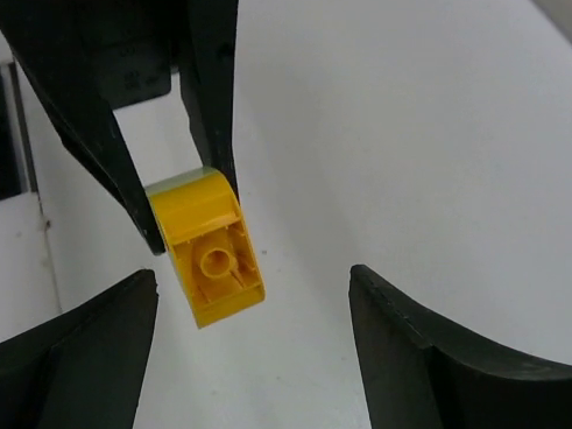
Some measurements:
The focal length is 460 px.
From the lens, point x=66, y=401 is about 8.2 centimeters away.
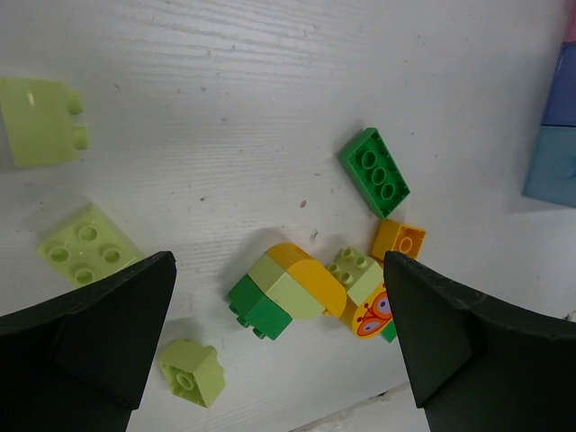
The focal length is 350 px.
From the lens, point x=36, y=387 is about 7.1 centimeters away.
